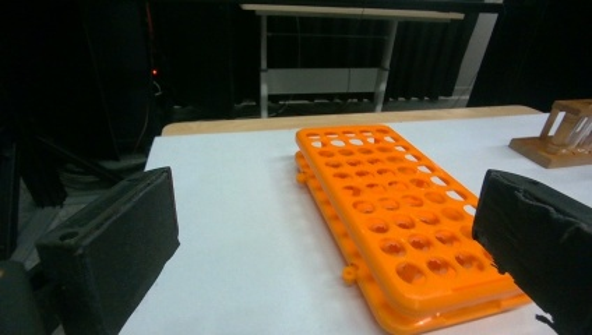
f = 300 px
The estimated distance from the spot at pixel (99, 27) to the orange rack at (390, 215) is 132 centimetres.
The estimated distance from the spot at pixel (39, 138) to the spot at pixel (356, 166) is 131 centimetres.
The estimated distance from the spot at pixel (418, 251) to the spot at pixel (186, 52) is 188 centimetres.
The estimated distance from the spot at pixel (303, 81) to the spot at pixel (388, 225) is 171 centimetres.
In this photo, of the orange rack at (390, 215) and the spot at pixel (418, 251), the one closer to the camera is the spot at pixel (418, 251).
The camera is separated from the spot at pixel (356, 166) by 30 centimetres.
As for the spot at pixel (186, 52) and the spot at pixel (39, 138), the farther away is the spot at pixel (186, 52).
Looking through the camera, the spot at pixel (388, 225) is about 23 centimetres away.
